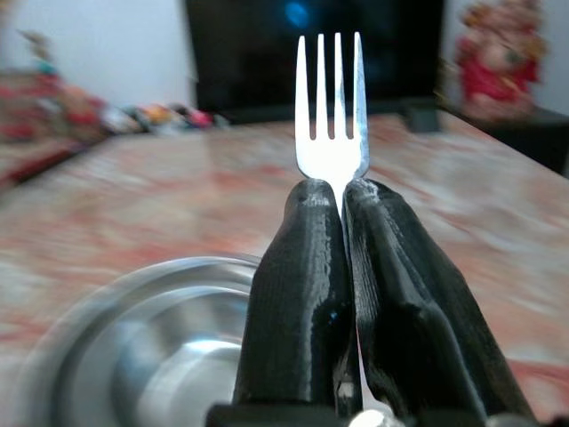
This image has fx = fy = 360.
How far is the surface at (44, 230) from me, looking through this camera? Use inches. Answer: It's roughly 17.8in from the lens.
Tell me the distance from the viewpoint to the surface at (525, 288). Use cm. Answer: I'd say 30.8cm.
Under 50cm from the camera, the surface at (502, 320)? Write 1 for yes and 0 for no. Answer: 1
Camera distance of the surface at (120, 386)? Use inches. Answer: The camera is 8.0in from the surface at (120, 386).
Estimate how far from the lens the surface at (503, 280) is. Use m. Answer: 0.320m.
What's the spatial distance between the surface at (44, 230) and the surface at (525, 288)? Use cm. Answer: My estimate is 53.0cm.
